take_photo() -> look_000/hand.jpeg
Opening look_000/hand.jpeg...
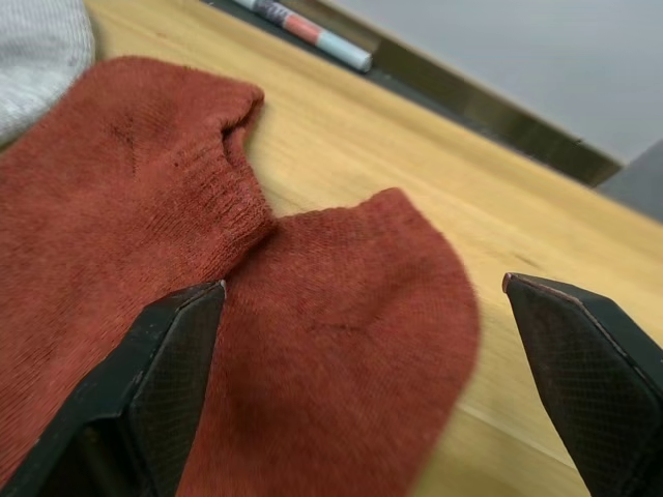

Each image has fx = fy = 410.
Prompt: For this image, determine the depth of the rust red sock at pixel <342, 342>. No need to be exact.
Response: Approx. 12 cm

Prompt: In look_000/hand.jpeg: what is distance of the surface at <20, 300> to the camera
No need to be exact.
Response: Approx. 11 cm

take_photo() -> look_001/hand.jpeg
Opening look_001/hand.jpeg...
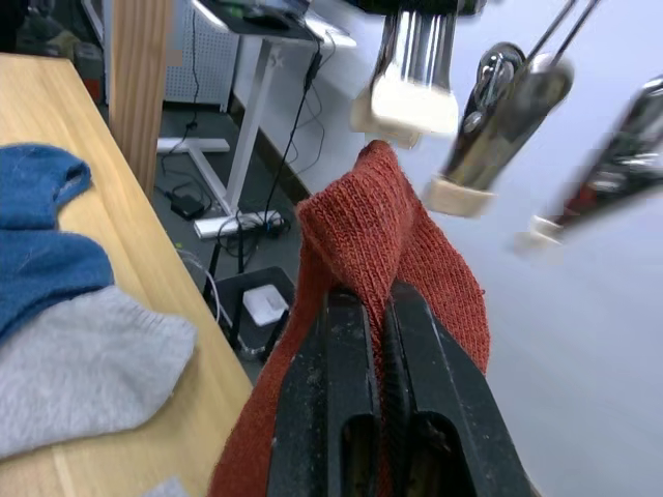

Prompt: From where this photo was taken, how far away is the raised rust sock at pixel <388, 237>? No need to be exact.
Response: Approx. 9 cm

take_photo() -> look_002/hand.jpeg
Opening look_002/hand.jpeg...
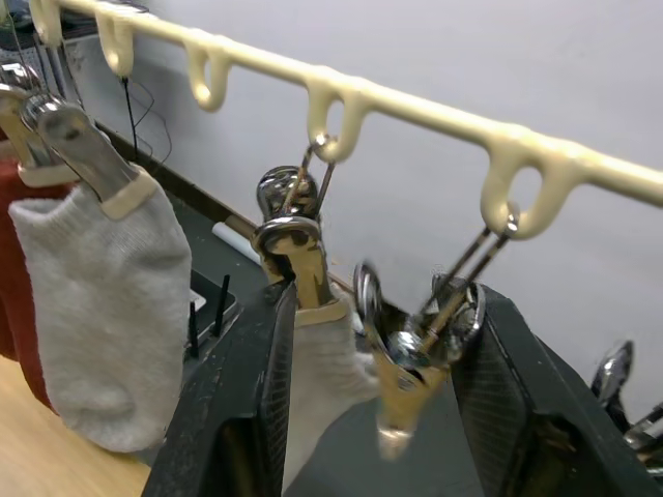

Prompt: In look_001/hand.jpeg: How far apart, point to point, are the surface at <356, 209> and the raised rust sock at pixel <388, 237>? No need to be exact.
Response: Approx. 1 cm

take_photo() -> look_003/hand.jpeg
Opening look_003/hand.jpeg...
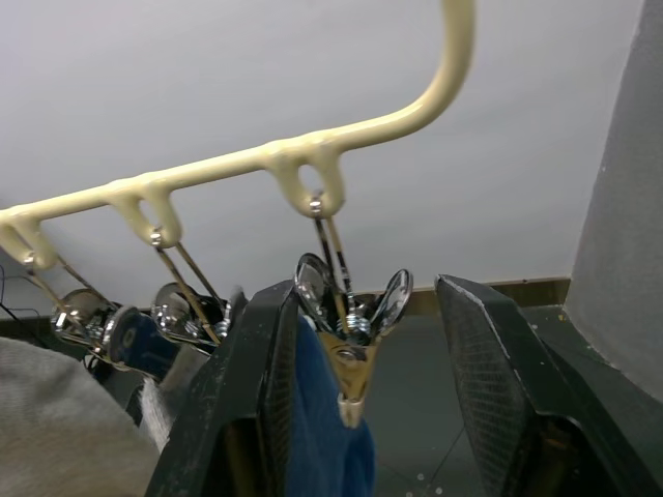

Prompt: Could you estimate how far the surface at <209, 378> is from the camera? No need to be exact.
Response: Approx. 7 cm

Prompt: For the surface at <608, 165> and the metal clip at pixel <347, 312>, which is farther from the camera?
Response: The surface at <608, 165>

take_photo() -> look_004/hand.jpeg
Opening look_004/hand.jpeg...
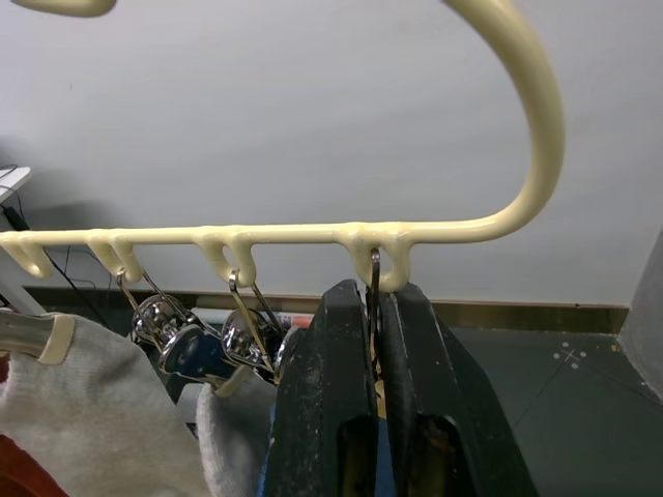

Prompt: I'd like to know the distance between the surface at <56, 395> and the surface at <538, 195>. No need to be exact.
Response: Approx. 19 cm

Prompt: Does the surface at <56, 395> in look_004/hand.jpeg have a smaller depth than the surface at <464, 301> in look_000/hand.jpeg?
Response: No

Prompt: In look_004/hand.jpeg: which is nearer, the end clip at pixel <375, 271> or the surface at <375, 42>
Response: The end clip at pixel <375, 271>

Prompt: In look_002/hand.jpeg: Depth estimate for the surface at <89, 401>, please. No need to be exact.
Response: Approx. 22 cm

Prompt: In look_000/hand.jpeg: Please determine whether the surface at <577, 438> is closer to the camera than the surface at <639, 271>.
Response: Yes

